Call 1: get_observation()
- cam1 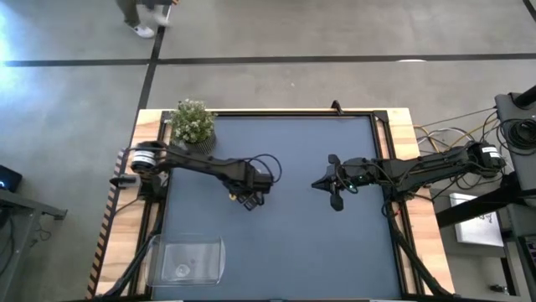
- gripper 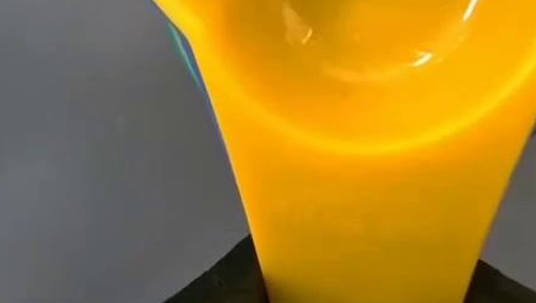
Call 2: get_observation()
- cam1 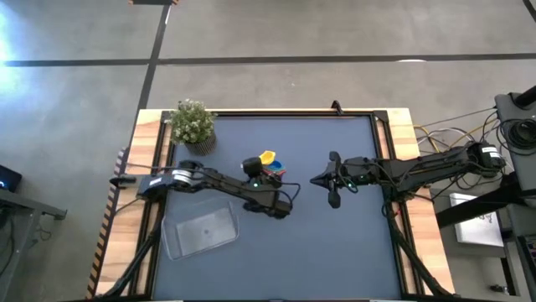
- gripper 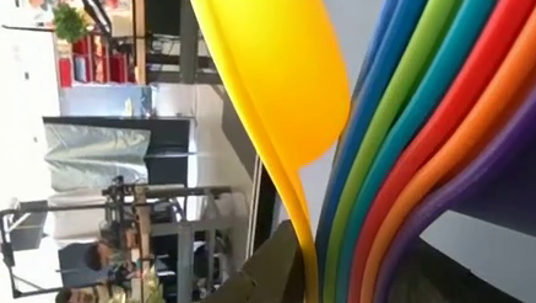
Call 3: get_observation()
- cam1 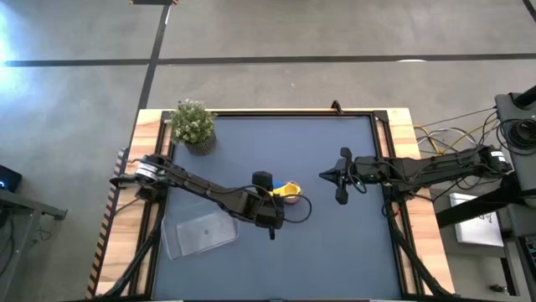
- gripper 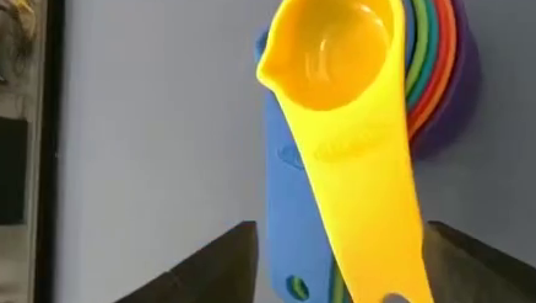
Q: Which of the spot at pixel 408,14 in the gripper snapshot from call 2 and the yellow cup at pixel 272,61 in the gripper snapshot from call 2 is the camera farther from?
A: The yellow cup at pixel 272,61 in the gripper snapshot from call 2 sits farther back.
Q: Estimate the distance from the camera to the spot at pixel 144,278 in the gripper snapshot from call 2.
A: Roughly 2.263 m from the viewpoint.
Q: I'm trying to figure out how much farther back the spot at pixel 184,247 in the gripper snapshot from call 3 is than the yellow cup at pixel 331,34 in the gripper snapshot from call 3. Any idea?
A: Around 0.142 m, I think.
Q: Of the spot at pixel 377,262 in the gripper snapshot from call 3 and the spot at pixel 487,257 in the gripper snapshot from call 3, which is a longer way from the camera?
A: The more distant is the spot at pixel 377,262 in the gripper snapshot from call 3.
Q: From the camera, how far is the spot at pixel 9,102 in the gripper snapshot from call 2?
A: Close to 3.209 m.
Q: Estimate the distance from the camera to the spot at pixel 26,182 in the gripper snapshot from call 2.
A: About 3.251 m from the camera.
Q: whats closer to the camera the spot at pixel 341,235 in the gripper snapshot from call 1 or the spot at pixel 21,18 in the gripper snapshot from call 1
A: the spot at pixel 341,235 in the gripper snapshot from call 1
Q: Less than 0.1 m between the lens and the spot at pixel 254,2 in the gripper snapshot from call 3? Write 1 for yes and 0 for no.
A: 0
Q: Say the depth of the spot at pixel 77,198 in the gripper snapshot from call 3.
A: Looks like 0.383 m.
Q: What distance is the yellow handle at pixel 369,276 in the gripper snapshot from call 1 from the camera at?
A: Maybe 0.073 m.
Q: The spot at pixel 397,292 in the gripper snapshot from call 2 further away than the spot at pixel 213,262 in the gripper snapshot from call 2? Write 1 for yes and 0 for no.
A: 0
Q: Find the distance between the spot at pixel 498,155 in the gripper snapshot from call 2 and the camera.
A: Maybe 0.064 m.
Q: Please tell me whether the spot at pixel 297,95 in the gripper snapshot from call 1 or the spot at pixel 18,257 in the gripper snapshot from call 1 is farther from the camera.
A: The spot at pixel 18,257 in the gripper snapshot from call 1 is more distant.
